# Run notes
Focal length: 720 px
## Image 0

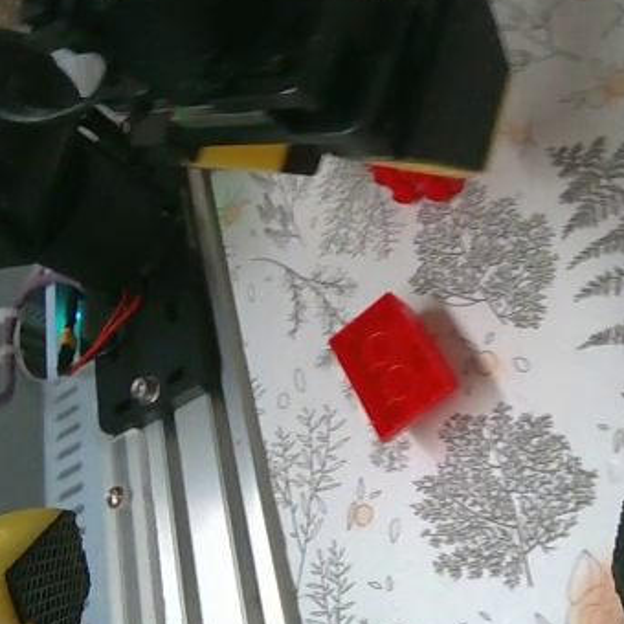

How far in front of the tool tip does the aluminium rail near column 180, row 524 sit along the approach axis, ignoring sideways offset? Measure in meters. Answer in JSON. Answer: {"value_m": 0.165}
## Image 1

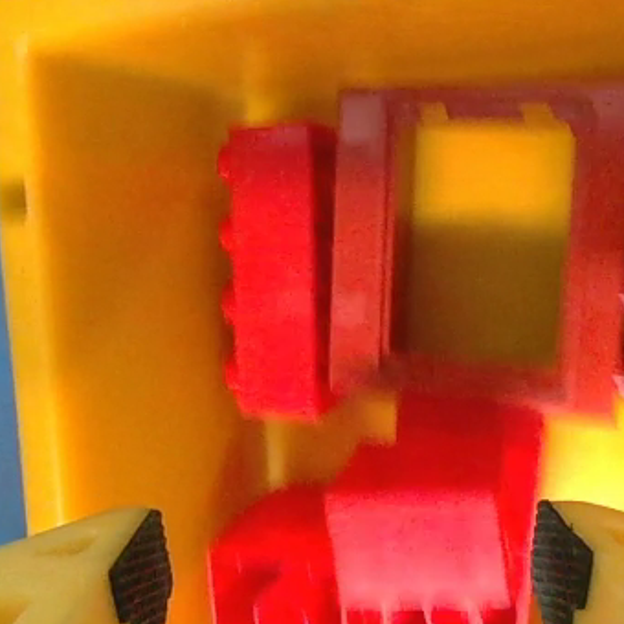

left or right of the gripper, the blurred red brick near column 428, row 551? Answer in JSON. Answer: {"value": "right"}
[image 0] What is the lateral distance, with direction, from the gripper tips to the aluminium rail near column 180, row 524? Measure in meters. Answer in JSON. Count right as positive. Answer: {"right_m": -0.070}
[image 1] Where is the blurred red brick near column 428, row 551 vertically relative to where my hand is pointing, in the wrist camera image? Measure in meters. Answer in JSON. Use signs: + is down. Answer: {"down_m": 0.026}
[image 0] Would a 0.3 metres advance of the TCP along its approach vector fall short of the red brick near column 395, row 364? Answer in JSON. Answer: {"value": false}
